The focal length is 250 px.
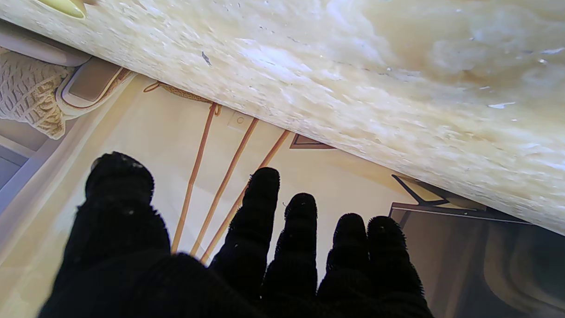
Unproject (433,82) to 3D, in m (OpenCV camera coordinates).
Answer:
(0.095, -0.048, 0.160)

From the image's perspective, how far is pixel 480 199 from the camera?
407mm

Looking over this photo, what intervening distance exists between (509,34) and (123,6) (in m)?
0.296

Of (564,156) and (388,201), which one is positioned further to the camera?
(388,201)

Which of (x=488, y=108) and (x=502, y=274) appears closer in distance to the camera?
(x=488, y=108)

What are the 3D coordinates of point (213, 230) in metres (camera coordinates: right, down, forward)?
(-0.134, 0.138, 0.489)

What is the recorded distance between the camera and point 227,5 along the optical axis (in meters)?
0.167

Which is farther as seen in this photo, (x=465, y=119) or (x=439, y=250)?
(x=439, y=250)

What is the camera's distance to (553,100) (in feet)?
0.430

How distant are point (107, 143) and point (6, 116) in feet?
0.813

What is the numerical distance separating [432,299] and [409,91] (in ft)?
1.410

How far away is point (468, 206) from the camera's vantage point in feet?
1.545

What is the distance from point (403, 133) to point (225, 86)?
0.250m

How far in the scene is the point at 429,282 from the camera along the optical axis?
1.473ft

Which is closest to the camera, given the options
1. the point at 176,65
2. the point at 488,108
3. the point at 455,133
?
the point at 488,108

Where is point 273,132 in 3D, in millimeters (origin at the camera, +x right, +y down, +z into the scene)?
(-19, -55, 516)

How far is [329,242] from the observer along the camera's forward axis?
46.3cm

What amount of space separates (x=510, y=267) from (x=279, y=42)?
558 millimetres

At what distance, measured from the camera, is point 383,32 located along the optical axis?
13.5 centimetres

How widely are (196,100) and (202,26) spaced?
37.2 centimetres

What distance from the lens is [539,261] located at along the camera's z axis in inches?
17.31

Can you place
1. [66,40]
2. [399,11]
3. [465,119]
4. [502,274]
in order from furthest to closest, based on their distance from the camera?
[66,40], [502,274], [465,119], [399,11]

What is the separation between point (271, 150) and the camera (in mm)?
509
